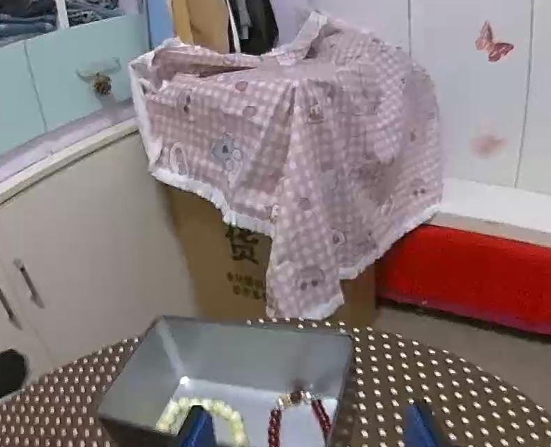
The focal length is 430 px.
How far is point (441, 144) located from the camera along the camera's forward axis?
1291 mm

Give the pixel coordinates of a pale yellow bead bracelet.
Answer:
(237, 423)

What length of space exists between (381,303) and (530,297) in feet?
1.73

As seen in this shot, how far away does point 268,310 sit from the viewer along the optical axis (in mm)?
898

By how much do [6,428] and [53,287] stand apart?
24.51 inches

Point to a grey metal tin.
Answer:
(243, 331)

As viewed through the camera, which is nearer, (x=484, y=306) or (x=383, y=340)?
(x=383, y=340)

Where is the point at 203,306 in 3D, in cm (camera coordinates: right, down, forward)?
(-22.3, 24.9, 129.5)

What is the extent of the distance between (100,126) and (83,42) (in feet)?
0.76

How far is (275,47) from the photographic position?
1437 mm

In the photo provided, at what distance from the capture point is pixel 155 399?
0.28 metres

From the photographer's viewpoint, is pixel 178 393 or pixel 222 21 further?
pixel 222 21

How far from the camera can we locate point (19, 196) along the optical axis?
2.551 feet

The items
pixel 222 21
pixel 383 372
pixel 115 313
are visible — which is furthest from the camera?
pixel 222 21

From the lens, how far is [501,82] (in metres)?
1.22

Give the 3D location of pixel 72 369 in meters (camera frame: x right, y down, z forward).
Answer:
(-0.192, 0.127, 0.355)

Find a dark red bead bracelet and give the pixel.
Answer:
(299, 417)

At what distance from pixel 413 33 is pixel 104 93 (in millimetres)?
963

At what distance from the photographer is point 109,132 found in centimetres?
101.3

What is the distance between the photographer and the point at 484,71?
1.23 metres
